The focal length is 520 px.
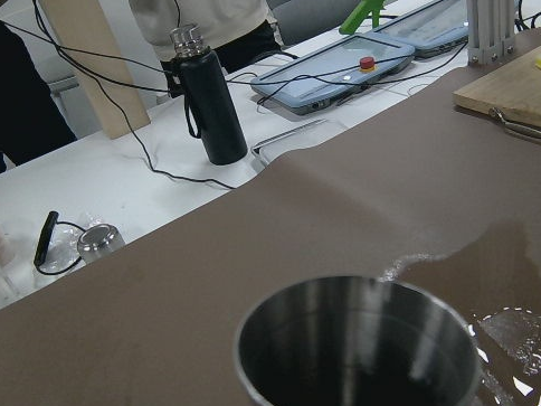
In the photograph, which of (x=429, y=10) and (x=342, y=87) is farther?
(x=429, y=10)

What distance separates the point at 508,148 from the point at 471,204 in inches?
4.13

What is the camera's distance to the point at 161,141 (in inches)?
41.55

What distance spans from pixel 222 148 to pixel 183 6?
727 mm

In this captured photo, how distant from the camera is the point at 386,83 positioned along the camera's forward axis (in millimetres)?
1006

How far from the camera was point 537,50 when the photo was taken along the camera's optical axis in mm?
672

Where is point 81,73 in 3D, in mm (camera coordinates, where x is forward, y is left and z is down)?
(1051, 373, -256)

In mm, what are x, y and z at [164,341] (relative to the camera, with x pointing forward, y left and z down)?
(429, 86, 113)

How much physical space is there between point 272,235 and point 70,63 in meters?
0.722

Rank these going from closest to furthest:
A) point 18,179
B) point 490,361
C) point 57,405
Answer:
1. point 490,361
2. point 57,405
3. point 18,179

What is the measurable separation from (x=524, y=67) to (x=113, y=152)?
30.27 inches

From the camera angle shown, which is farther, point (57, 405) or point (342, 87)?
point (342, 87)

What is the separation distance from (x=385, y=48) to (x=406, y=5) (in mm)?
364

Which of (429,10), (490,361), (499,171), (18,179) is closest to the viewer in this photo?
(490,361)

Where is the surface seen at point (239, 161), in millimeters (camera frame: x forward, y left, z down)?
(893, 52, -71)

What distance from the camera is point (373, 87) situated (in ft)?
3.303

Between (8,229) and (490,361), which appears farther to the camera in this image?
(8,229)

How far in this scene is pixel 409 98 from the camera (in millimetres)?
685

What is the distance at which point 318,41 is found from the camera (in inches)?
52.38

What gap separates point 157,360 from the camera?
41.4 cm

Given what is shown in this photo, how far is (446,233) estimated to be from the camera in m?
0.447

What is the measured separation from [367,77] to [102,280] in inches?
25.97

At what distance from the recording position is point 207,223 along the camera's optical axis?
0.559 metres
